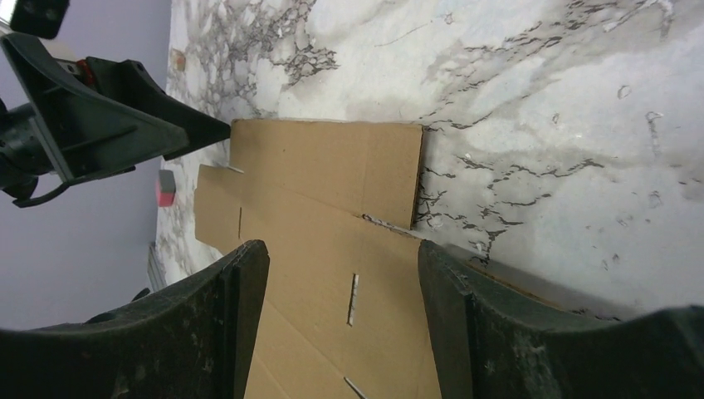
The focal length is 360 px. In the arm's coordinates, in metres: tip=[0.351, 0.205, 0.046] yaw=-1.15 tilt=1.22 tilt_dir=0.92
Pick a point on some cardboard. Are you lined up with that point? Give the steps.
Cardboard: pixel (330, 172)
Where the gripper would land if lowered vertically: (397, 245)
Offset right in the picture ~ -0.053 m
Offset up in the picture ~ 0.043 m
Picture right, in the arm's axes = (cos(yaw), sin(yaw)) = (cos(-1.15), sin(-1.15)) = (0.408, -0.913)
Picture up, in the arm's axes = (-sin(yaw), cos(yaw)) = (0.913, 0.408)
Move = offset right * picture right + offset up * picture up = -0.053 * (0.408, -0.913) + 0.043 * (0.913, 0.408) = (0.018, 0.066) m
Target = tip + move = (0.351, 0.205) + (0.018, 0.066) = (0.369, 0.271) m
Distance to move = sqrt(0.018**2 + 0.066**2) = 0.068 m
Lined up (within 0.02 m)? 0.068 >= 0.02, so no
